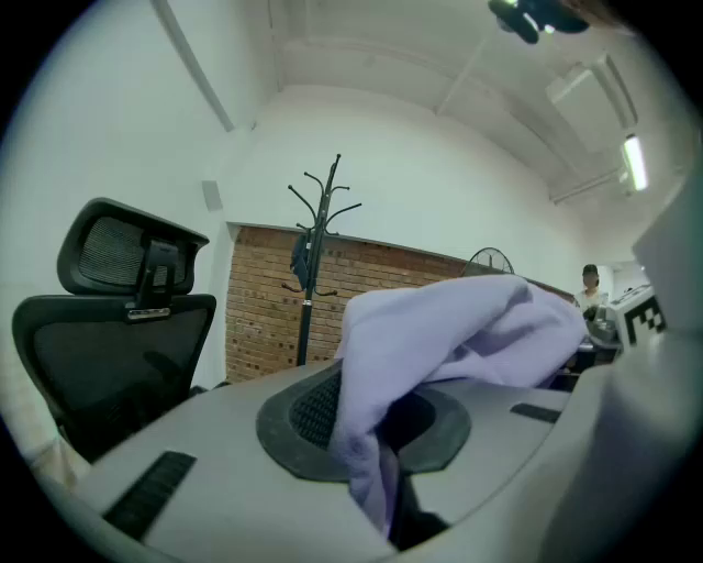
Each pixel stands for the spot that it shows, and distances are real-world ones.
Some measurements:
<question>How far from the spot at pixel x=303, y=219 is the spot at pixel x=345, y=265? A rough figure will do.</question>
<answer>44 cm.</answer>
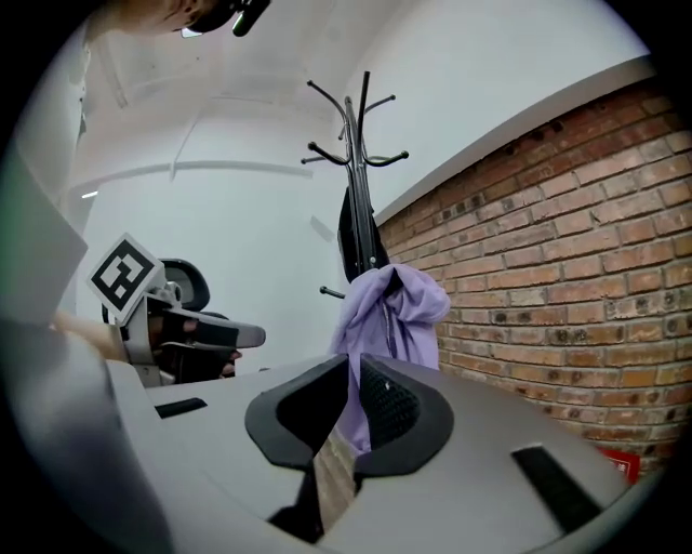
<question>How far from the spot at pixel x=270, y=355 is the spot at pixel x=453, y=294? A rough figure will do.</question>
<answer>110 cm.</answer>
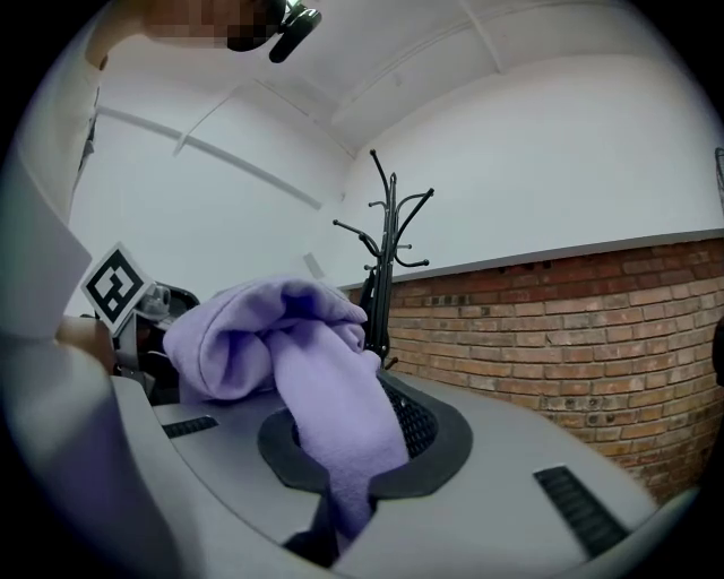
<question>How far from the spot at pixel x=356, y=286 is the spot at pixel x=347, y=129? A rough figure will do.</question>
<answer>174 cm.</answer>
